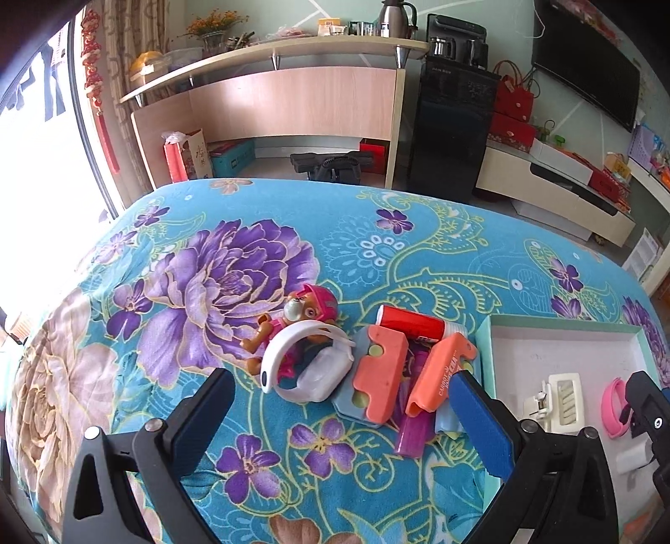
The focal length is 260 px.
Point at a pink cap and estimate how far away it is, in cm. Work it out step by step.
Location: (326, 301)
Opposite edges: (305, 283), (335, 319)
Span in pixels = √((335 - 305)² + (319 - 283)²) = 47 px
Actual span ≈ 3.4 cm
Distance = focal length · actual span / span in pixels = 260 · 3.4 / 47 = 18.8 cm
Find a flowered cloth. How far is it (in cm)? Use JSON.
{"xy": [180, 282], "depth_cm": 22.9}
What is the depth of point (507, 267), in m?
0.245
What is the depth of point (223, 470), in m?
0.127
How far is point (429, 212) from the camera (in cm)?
29.8
